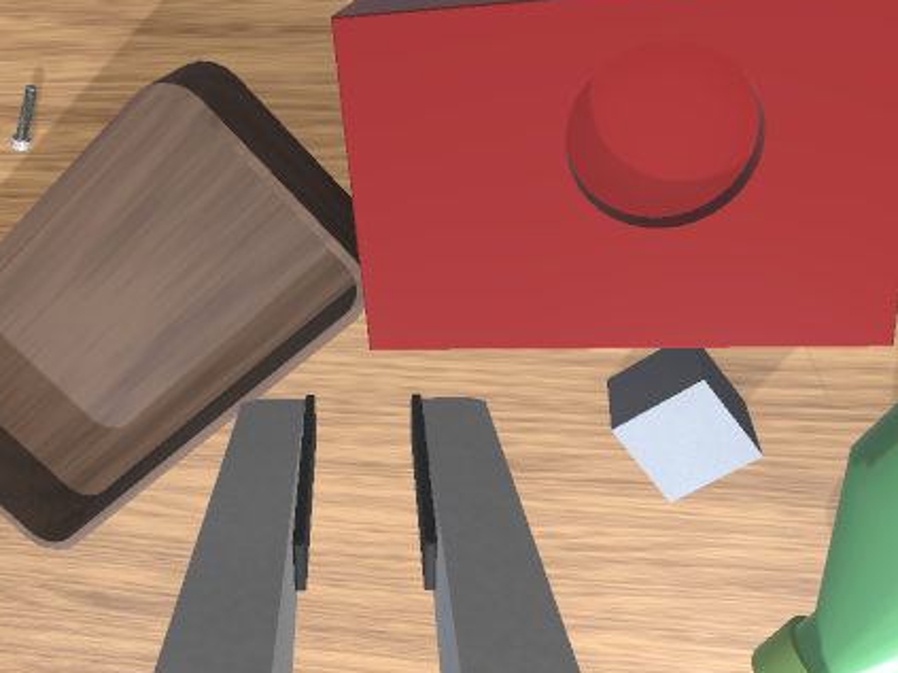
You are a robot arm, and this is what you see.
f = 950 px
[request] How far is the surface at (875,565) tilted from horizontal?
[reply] 66 deg
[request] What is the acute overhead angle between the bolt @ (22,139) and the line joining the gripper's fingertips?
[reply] 69 deg
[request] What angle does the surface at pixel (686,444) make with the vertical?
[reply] 90 deg
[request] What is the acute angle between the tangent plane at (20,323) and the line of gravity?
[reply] 90 deg
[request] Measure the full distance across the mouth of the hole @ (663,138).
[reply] 1.4 inches
